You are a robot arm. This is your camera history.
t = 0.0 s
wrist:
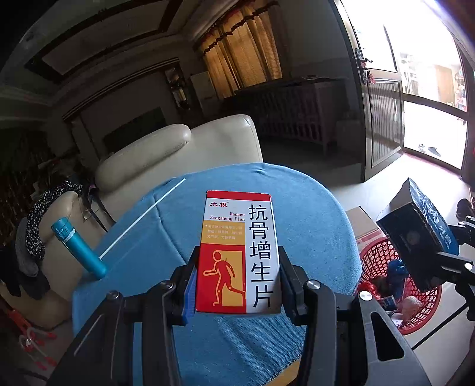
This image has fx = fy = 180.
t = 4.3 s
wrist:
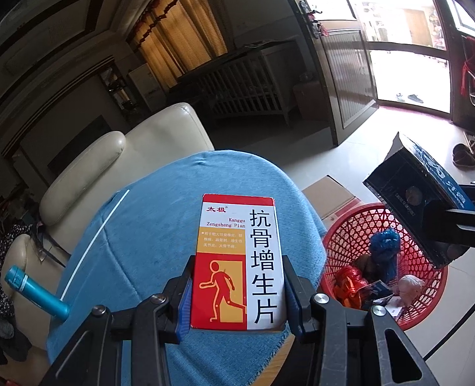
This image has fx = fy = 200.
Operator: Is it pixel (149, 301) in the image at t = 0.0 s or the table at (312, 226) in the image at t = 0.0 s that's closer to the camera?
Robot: pixel (149, 301) in the image at t = 0.0 s
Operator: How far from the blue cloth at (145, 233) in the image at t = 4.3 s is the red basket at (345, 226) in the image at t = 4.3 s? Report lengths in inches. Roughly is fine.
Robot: 18 inches
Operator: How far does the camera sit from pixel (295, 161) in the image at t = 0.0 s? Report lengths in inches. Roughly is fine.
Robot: 78 inches
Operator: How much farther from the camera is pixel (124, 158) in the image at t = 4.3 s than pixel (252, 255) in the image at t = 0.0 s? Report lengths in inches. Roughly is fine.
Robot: 26 inches
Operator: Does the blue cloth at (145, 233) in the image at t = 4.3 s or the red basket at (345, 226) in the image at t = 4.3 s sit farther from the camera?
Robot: the blue cloth
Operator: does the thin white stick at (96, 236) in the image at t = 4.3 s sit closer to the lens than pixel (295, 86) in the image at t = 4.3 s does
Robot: yes
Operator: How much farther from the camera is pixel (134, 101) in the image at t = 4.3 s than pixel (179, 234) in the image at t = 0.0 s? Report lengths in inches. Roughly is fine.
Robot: 138 inches
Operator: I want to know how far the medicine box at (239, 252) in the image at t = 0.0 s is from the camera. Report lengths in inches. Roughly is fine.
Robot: 4 inches
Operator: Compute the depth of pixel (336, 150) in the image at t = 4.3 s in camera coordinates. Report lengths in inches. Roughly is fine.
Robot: 55 inches
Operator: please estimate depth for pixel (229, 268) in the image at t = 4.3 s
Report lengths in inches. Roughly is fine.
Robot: 4 inches
